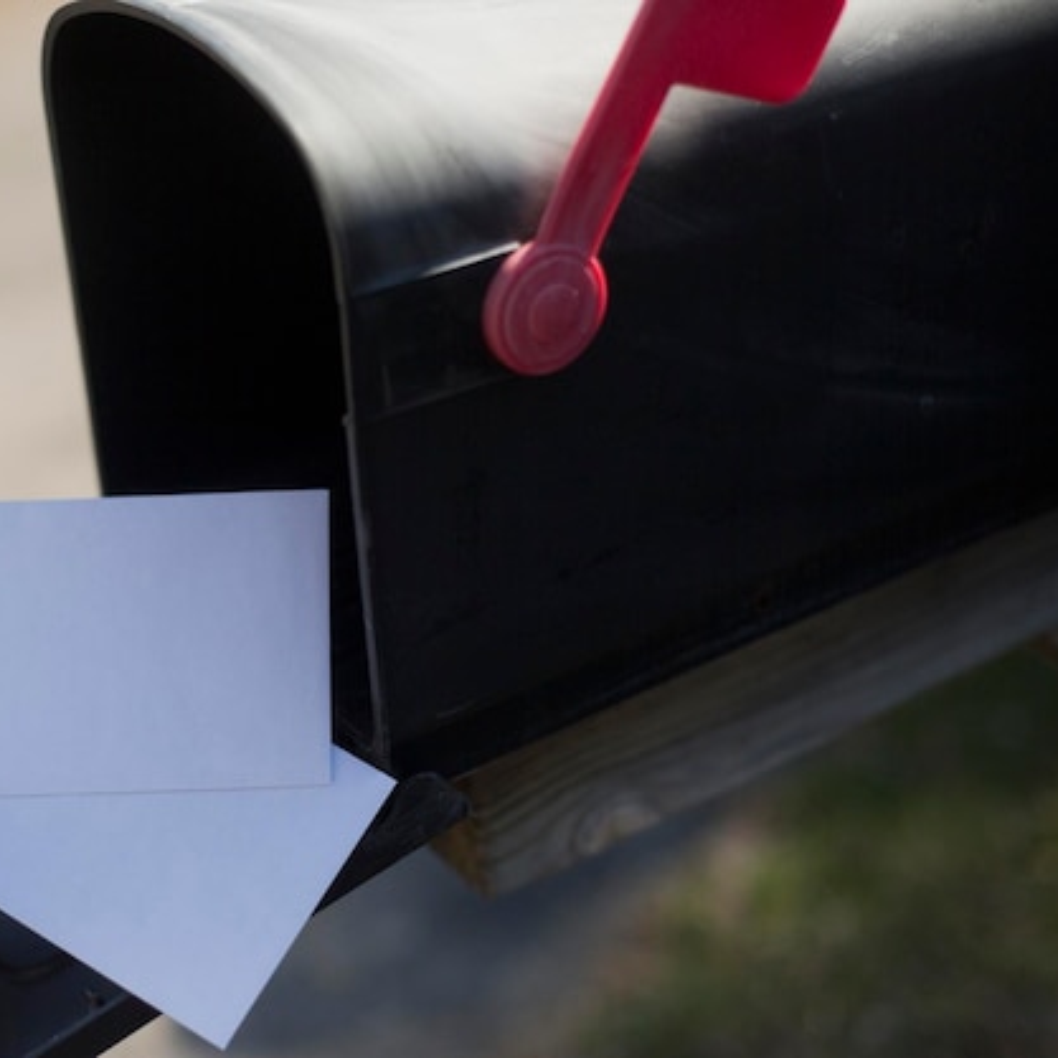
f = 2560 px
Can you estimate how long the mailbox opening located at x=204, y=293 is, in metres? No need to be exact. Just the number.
0.24
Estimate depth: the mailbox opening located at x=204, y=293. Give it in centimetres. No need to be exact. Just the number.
80
